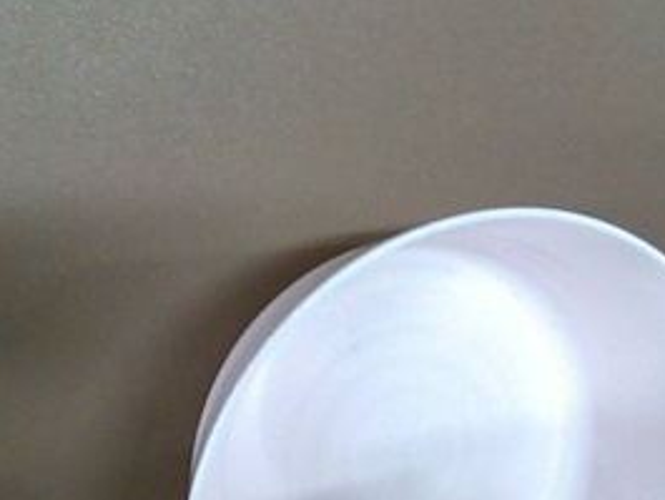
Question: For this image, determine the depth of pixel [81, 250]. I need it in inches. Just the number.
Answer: 7.6

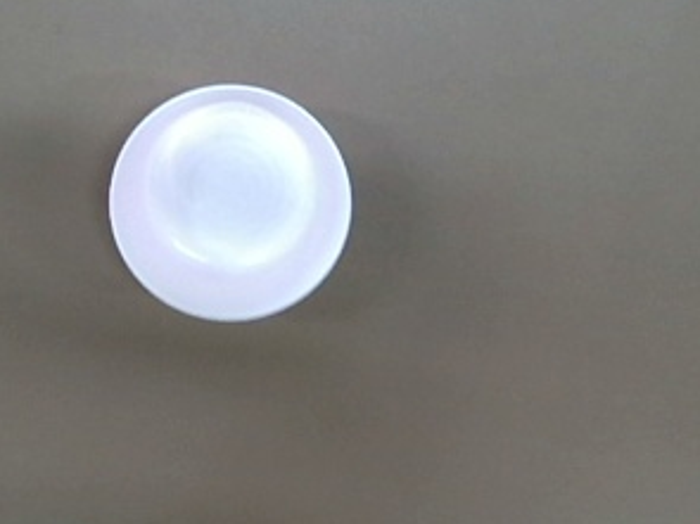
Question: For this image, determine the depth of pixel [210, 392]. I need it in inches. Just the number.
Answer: 20.7

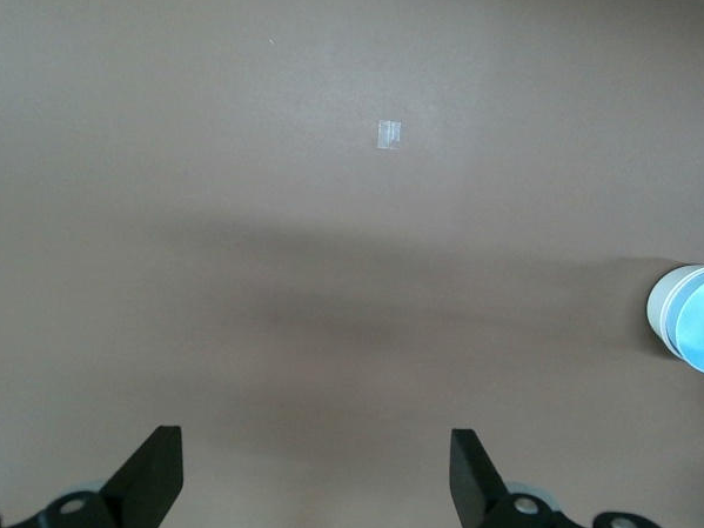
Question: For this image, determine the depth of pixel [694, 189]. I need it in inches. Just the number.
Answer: 20.9

